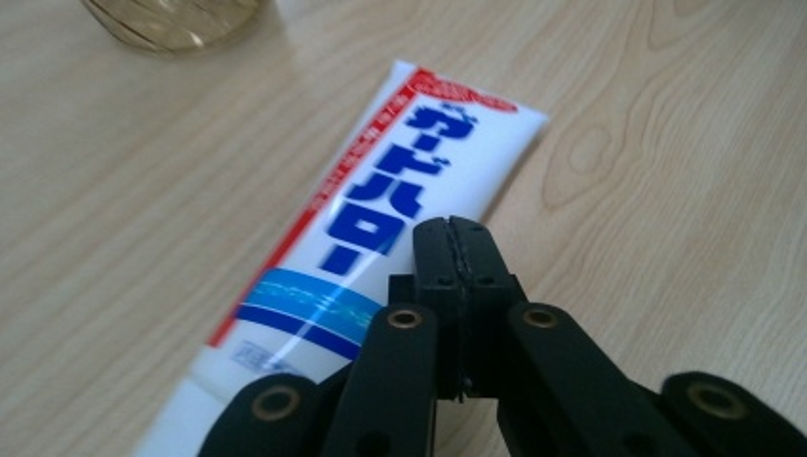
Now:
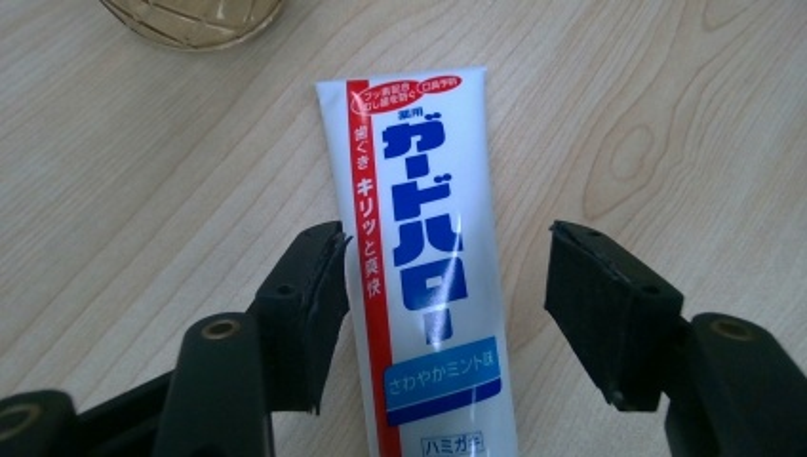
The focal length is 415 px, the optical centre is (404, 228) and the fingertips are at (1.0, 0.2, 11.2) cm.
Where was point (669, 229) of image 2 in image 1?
[633, 219]
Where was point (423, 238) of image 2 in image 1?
[385, 191]
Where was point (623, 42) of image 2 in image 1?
[575, 56]
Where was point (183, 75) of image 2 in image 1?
[155, 75]
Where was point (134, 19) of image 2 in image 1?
[114, 19]
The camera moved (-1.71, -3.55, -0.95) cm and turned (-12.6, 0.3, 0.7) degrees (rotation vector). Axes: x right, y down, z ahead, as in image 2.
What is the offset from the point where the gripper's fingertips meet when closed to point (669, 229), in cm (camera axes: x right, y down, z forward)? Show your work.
Match in image 1: (633, 219)
Lens distortion: small
With the camera's turn undone = (633, 219) rotated by (12.6, -0.3, -0.7) degrees = (636, 123)
Disparity in y = 123 - 229 = -106 px
Pixels from centre = 123 - 228 = -105 px
Depth = (focal length * move down - pixels from centre * move ahead) / disparity = (415 * (-3.55) - (-105) * (-0.95)) / (-106) = (-1473.25 - 99.75) / (-106) = -1573 / (-106) = 14.8 cm
Right of the camera: about 9.6 cm
Down from the camera: about 0.0 cm
Offset = (right, down, depth) - fingertips = (9.6, 0.0, 14.8) - (1.0, 0.2, 11.2) = (8.6, -0.2, 3.6) cm
Would closing now pinch that exact spot? no
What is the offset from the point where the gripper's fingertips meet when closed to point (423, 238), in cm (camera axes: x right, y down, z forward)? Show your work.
Match in image 1: (385, 191)
Lens distortion: small
With the camera's turn undone = (385, 191) rotated by (12.6, -0.3, -0.7) degrees = (381, 96)
Disparity in y = 96 - 238 = -142 px
Pixels from centre = 96 - 228 = -132 px
Depth = (focal length * move down - pixels from centre * move ahead) / disparity = (415 * (-3.55) - (-132) * (-0.95)) / (-142) = (-1473.25 - 125.4) / (-142) = -1598.65 / (-142) = 11.3 cm
Right of the camera = (x - centre x) * depth / focal length = (423 - 404) * 11.3 / 415 = 0.5 cm
Down from the camera = (y - centre y) * depth / focal length = (238 - 228) * 11.3 / 415 = 0.3 cm
Offset = (right, down, depth) - fingertips = (0.5, 0.3, 11.3) - (1.0, 0.2, 11.2) = (-0.5, 0.1, 0.1) cm
Would closing now pinch that exact spot? yes
